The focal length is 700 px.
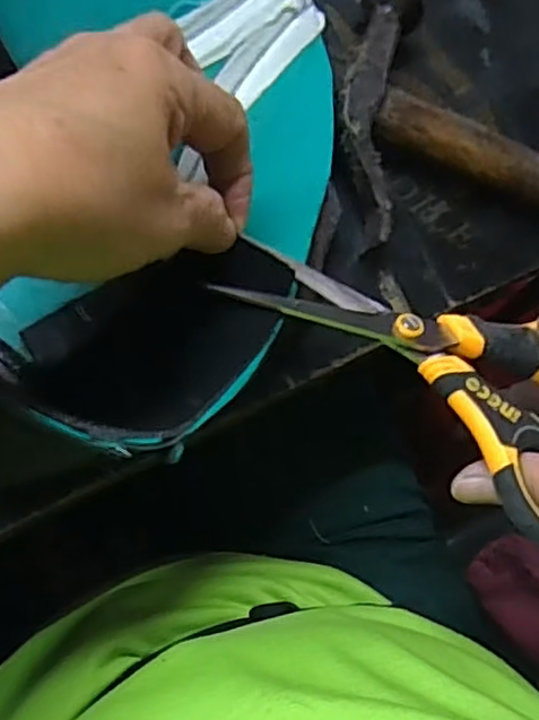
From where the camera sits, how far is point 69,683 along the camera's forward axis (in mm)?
299

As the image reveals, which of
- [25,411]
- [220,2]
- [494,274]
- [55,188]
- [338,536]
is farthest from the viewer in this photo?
[338,536]

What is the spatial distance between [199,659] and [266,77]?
0.809ft

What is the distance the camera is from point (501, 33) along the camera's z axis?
0.386 meters

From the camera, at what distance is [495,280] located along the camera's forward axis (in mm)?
363

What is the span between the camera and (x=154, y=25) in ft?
0.836

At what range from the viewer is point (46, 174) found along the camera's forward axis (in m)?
0.175

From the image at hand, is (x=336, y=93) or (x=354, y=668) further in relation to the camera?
(x=336, y=93)

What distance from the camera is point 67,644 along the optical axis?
12.57 inches

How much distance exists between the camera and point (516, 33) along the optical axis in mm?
389

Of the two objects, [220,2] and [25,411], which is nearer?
[25,411]

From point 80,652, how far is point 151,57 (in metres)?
0.250

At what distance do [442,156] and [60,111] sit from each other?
21.1 cm

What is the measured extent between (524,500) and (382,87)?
0.190 meters

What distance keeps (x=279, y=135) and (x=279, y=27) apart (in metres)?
0.045

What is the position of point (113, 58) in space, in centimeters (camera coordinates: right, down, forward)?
(-4.4, -8.1, 20.8)

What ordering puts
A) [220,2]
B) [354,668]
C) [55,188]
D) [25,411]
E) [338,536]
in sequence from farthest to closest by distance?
[338,536]
[220,2]
[354,668]
[25,411]
[55,188]

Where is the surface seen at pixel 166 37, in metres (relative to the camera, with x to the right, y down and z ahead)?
(-0.036, -0.107, 0.258)

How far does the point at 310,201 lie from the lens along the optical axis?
31.5 centimetres

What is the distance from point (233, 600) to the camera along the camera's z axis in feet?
1.117

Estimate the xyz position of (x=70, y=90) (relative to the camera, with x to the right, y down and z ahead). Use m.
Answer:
(-0.052, -0.067, 0.190)

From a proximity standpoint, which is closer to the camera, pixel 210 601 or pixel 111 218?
pixel 111 218

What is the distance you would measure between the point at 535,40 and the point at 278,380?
0.710 ft
